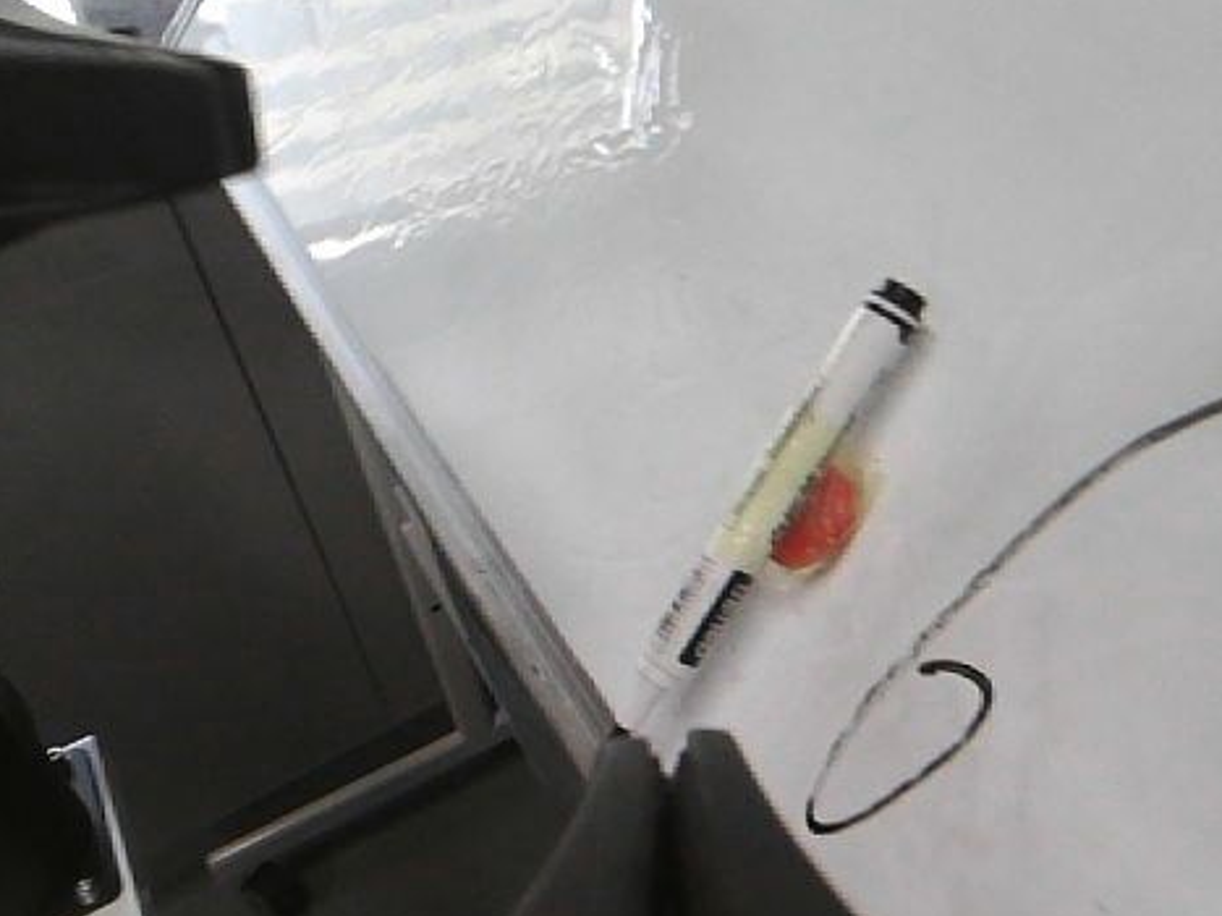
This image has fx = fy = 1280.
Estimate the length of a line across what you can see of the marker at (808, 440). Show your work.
Real span ≈ 14.2 cm
Edges: (629, 712), (909, 288)
Apparent span = √((909 - 629)² + (712 - 288)²) = 508 px
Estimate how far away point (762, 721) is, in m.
0.335
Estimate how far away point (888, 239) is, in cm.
35.3
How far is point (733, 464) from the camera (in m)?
0.370
